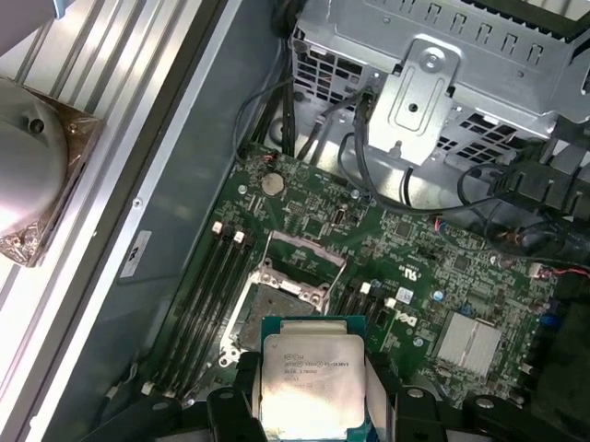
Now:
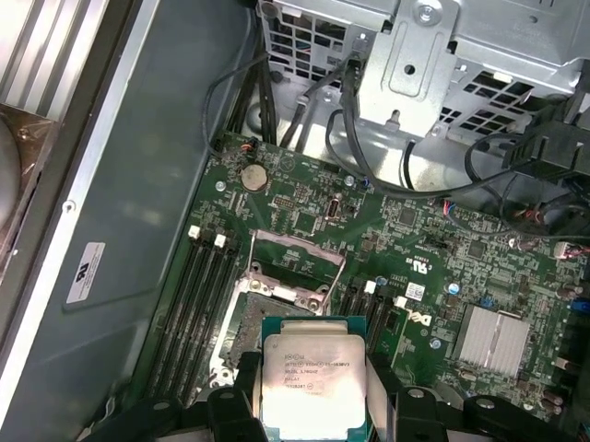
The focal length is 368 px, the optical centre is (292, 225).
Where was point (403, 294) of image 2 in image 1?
[393, 296]
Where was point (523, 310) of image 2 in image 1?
[497, 320]
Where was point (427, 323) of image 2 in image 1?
[412, 324]
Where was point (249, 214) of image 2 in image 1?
[265, 215]
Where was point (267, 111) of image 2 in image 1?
[288, 127]
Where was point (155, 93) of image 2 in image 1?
[204, 115]
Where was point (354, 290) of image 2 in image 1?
[351, 289]
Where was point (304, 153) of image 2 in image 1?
[318, 166]
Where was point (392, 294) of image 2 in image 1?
[384, 295]
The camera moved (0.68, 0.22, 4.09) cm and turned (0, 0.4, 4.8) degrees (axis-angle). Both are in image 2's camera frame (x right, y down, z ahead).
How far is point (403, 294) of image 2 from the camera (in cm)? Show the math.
Same point in image 1: (393, 296)
Lens distortion: small
Corrected for the turn = (393, 296) rotated by (0, -0.4, -4.8) degrees = (396, 287)
Shift in x = 396 - 403 = -7 px, too small to triangulate
Depth by eye ~ 28.0 cm
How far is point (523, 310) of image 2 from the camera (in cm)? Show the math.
Same point in image 1: (497, 320)
Lens distortion: small
Corrected for the turn = (497, 320) rotated by (0, -0.4, -4.8) degrees = (501, 302)
Shift in x = 501 - 523 = -22 px
Pixels from centre = 501 - 292 = 209 px
Depth = (focal length * move right - pixels from centre * move ahead) / shift = (368 * 0.68 - 209 * 4.09) / (-22) = (250.24 - 854.81) / (-22) = -604.57 / (-22) = 27.5 cm
